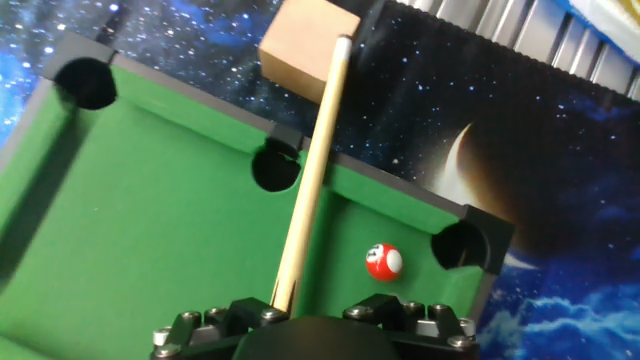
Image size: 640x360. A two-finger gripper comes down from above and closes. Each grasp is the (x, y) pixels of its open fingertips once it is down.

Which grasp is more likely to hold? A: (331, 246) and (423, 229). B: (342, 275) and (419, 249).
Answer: B

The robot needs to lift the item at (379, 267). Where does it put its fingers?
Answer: [[375, 295], [387, 229]]

